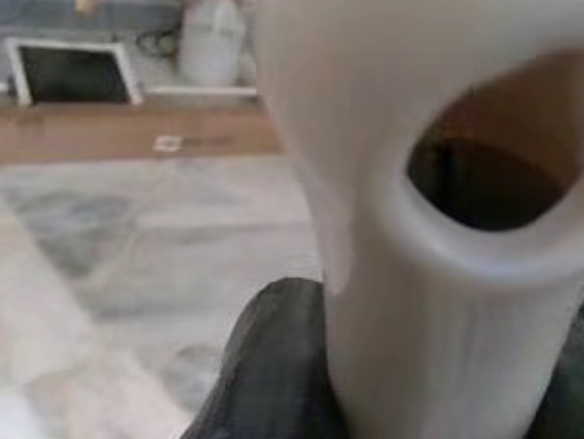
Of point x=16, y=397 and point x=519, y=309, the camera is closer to point x=519, y=309.
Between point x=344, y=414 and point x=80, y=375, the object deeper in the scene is point x=80, y=375.
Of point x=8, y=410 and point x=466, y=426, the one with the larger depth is point x=8, y=410.
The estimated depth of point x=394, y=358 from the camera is 6.4 cm.
